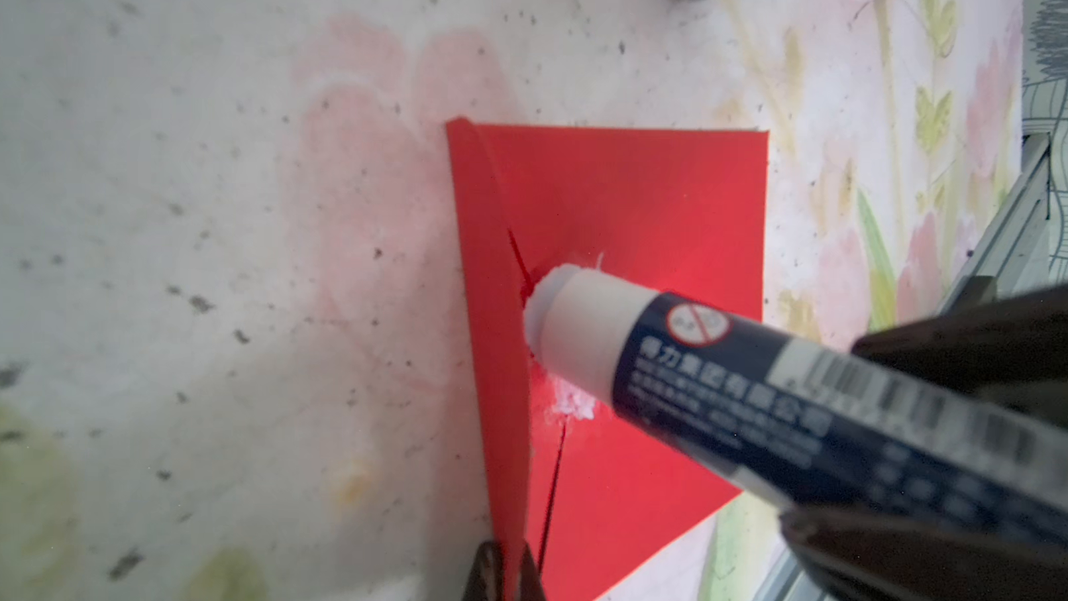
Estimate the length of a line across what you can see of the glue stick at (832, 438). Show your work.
True size ~ 2.0 cm
Endpoints: (810, 503), (860, 359)
Apparent size = sqrt((860 - 810)**2 + (503 - 359)**2) = 152 px
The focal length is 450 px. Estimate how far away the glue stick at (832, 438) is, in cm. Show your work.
Depth = focal length * true size / apparent size = 450 * 2.0 / 152 = 5.9 cm
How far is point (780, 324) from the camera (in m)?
0.159
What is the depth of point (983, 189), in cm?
28.5
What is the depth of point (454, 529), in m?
0.092
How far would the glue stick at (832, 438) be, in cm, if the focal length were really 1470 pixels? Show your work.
Depth = focal length * true size / apparent size = 1470 * 2.0 / 152 = 19.3 cm
